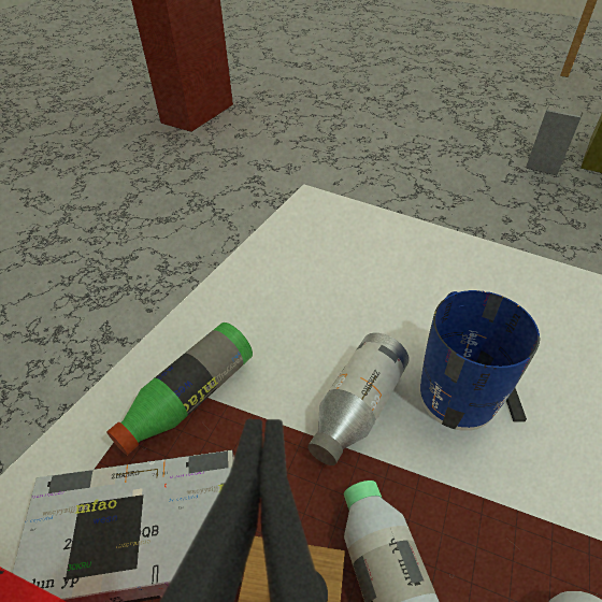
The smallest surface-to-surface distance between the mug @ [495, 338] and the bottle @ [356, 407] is 0.6 inches.
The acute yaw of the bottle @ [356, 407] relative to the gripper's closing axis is 59 deg.
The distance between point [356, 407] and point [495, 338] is 6.4 inches.
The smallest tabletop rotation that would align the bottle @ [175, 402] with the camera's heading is 40 deg.
